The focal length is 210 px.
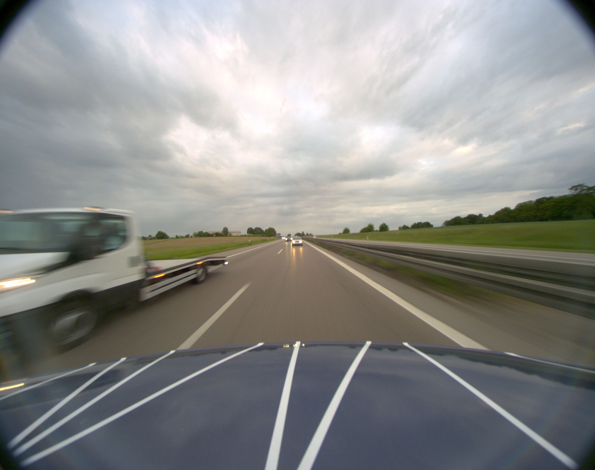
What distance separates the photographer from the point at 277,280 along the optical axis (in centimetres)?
789

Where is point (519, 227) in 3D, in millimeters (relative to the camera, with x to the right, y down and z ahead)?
(26846, -1164, 25357)

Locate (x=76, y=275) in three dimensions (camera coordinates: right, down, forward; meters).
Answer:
(-3.33, 0.57, 3.13)

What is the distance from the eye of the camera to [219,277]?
8790 millimetres

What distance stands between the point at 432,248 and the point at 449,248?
5.00 feet

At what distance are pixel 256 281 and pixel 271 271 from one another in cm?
213

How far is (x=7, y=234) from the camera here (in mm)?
3679

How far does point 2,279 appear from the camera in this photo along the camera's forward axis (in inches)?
106

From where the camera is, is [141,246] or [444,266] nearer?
[141,246]

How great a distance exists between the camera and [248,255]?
60.6 feet

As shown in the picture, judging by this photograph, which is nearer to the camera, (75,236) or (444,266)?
(75,236)

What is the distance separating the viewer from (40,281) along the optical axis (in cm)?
278

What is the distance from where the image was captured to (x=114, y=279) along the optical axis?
3.75m

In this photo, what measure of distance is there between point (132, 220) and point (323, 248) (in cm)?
2035

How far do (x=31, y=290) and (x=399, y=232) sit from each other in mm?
59820

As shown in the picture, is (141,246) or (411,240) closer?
(141,246)

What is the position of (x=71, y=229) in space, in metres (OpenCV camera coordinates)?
(-4.02, -0.14, 3.70)

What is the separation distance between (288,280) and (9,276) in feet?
20.0

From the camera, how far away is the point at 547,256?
1337 cm

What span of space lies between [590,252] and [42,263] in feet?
81.5

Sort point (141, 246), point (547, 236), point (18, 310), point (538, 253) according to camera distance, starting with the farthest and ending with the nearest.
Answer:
point (547, 236) > point (538, 253) > point (141, 246) > point (18, 310)

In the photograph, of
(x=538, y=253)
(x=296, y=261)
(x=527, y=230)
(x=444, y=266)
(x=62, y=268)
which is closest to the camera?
(x=62, y=268)

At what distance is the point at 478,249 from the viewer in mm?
19000
